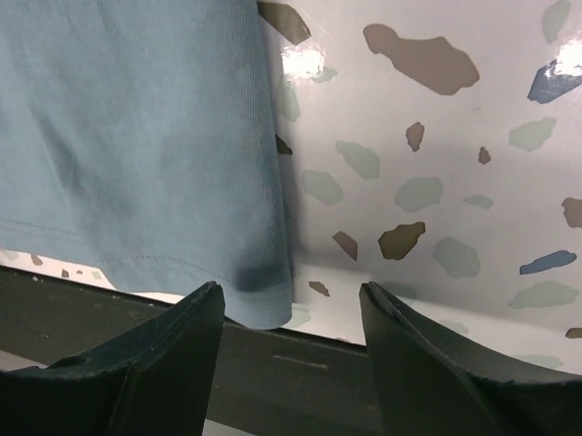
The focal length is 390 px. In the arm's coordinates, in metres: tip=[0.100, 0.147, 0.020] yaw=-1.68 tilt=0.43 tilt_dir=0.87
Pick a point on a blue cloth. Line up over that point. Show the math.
Blue cloth: pixel (123, 142)
Where the gripper would land: (302, 267)
Offset right in the image ≈ -0.069 m
Offset up in the image ≈ 0.048 m
Image right, in the arm's axes = (cos(yaw), sin(yaw)) = (cos(-1.68), sin(-1.68)) = (-0.109, -0.994)
Image up, in the arm's axes = (-sin(yaw), cos(yaw)) = (0.994, -0.109)
Move = offset right × image right + offset up × image up = -0.069 × (-0.109, -0.994) + 0.048 × (0.994, -0.109) = (0.055, 0.063) m
Goal = tip + move = (0.100, 0.147) + (0.055, 0.063) = (0.155, 0.210) m
Length of the move = √(0.055² + 0.063²) = 0.084 m
Lined up already (within 0.02 m)? 0.084 ≥ 0.02, so no
